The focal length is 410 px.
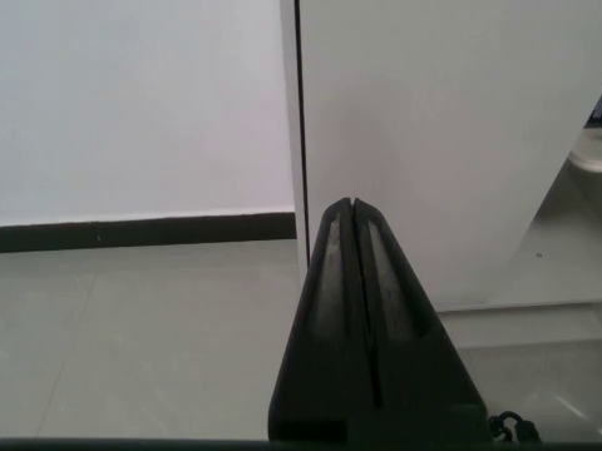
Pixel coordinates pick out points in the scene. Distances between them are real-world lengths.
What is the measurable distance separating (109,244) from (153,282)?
0.101 m

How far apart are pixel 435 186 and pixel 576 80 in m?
0.115

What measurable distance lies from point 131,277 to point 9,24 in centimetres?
35.9

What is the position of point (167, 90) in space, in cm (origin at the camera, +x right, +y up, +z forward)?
(-16.2, 16.3, 50.0)

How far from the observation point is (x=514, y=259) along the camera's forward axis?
506 millimetres

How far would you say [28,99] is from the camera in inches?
19.85

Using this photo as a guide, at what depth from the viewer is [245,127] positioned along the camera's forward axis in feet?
1.765

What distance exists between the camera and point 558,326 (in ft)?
1.855

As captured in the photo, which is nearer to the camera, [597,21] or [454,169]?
[597,21]

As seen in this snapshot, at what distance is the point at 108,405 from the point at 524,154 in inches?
21.95

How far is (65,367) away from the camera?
0.565 m

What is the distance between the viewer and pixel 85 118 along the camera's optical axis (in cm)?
52.3

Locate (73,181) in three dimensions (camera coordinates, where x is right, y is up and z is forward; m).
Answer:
(-0.324, 0.063, 0.591)

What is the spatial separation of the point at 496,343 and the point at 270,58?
1.582 feet

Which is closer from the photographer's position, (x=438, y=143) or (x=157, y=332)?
(x=438, y=143)

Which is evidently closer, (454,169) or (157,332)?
(454,169)

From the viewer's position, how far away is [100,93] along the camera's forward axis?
0.501 metres

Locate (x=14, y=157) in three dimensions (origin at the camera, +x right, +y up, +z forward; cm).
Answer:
(-38.5, 9.2, 56.0)

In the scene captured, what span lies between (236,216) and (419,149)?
0.395 meters

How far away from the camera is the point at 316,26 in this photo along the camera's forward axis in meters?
0.229

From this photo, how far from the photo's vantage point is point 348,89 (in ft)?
0.843

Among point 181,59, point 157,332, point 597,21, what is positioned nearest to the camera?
point 597,21

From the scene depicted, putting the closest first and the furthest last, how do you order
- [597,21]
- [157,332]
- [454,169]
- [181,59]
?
[597,21] → [454,169] → [181,59] → [157,332]
